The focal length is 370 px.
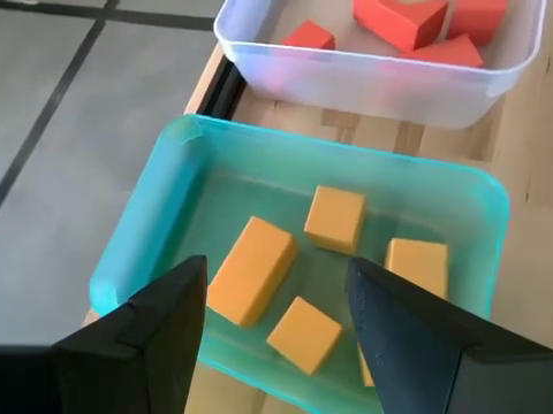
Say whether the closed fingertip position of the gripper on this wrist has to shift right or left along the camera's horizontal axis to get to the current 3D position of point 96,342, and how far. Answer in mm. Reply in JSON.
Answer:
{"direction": "left", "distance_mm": 30}

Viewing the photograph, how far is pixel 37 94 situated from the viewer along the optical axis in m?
1.610

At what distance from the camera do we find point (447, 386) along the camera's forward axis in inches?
2.58

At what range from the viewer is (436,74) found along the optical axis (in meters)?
0.209

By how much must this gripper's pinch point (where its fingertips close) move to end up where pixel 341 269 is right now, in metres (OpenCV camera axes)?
(0.038, 0.019, 0.126)

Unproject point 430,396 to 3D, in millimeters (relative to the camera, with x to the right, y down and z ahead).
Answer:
(28, 35, 70)

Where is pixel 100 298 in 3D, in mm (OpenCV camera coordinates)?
(-94, 49, 193)

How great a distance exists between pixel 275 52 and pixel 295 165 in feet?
0.233

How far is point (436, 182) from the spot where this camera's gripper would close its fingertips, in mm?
125

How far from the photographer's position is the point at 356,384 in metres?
0.209

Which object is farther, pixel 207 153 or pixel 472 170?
pixel 207 153

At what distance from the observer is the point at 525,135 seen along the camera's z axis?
0.813ft

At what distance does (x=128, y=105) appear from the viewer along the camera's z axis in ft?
4.830

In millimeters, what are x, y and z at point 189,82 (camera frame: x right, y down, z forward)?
(-345, -493, 1452)

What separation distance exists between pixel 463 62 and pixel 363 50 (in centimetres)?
7.3

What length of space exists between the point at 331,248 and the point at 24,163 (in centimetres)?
165.2

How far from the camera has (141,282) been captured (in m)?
0.231

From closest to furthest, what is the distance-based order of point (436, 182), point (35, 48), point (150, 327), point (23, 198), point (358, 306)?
point (150, 327)
point (358, 306)
point (436, 182)
point (23, 198)
point (35, 48)

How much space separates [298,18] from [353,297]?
0.282 metres

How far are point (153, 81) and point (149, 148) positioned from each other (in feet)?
1.059

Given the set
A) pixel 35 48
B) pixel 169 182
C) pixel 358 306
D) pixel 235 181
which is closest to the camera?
pixel 358 306

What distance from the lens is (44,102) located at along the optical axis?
157.9 cm

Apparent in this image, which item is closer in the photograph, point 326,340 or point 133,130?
point 326,340

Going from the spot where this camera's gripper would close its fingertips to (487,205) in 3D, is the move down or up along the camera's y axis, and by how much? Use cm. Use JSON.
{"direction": "up", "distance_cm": 2.1}

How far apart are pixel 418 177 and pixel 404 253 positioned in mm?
41

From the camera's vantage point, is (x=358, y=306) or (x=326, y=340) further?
(x=326, y=340)

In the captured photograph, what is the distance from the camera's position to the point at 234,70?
29.5 centimetres
